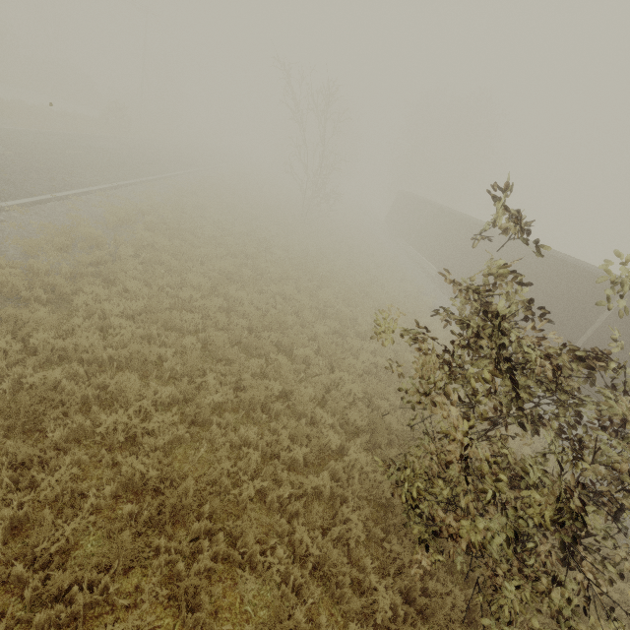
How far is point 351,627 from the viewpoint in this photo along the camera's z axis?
426cm

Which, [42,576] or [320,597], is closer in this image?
[42,576]

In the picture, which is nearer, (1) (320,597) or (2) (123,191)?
(1) (320,597)

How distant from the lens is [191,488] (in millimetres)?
4633

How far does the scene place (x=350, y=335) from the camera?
11625mm

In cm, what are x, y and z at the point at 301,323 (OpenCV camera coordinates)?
(-47, 30, 1114)

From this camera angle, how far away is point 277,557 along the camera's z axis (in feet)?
15.2

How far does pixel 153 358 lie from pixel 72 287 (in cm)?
332

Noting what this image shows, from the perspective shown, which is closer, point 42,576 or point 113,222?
point 42,576

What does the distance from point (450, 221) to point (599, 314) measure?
12916 millimetres

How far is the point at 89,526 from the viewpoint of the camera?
431 cm

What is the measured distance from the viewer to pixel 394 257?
26984 mm

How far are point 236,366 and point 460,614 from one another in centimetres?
580

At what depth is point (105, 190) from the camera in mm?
15062

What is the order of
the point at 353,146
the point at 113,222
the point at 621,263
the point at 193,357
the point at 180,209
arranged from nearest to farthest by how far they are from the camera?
the point at 621,263 → the point at 193,357 → the point at 113,222 → the point at 180,209 → the point at 353,146

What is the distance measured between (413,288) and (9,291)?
18.3 meters

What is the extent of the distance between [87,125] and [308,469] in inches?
1345

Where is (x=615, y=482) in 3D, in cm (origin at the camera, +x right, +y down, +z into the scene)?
(353, 197, 370)

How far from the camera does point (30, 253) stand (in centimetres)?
859

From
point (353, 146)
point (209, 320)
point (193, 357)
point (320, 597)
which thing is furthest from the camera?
point (353, 146)

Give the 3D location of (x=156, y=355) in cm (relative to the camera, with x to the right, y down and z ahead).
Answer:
(-338, 87, 671)
